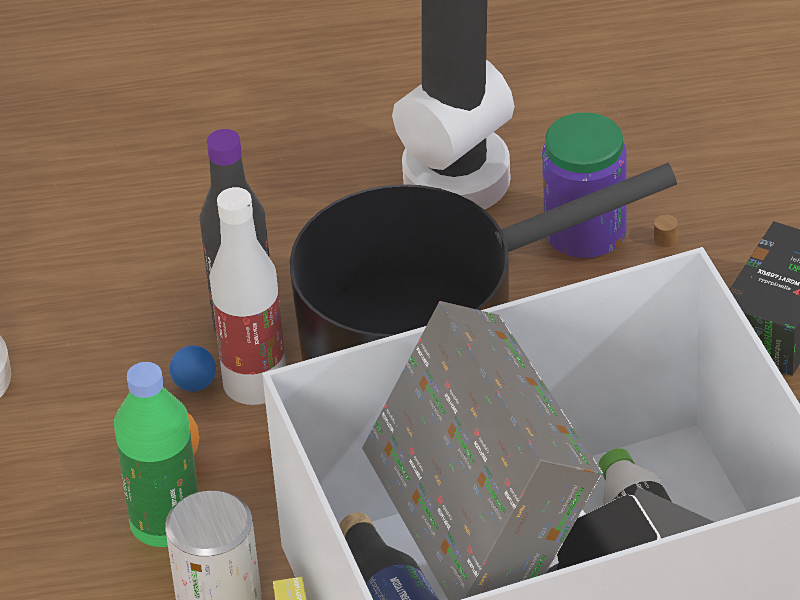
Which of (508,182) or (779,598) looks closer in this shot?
(779,598)

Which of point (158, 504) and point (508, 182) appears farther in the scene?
point (508, 182)

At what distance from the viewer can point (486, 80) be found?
3.201m

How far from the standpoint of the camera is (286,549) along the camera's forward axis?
9.644 ft

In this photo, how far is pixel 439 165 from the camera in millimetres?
3211

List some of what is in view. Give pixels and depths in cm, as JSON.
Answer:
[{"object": "box", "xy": [479, 456], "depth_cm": 268.8}, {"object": "cylinder", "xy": [665, 230], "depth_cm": 319.2}]

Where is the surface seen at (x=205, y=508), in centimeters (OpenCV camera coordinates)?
(-16.5, 17.7, 284.9)

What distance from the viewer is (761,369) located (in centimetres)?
280.6

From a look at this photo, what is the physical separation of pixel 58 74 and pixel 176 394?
483 millimetres

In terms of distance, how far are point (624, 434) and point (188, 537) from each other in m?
0.430

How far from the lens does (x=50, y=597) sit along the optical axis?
2.931m

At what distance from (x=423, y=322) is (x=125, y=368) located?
282 millimetres

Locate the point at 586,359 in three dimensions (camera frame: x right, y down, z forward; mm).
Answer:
(163, 52, 2926)

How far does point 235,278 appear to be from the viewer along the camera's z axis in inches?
117.37

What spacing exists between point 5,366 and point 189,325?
0.599 feet

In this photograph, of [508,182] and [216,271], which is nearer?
[216,271]

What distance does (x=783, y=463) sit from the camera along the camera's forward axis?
2.819m

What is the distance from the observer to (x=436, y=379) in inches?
108.95
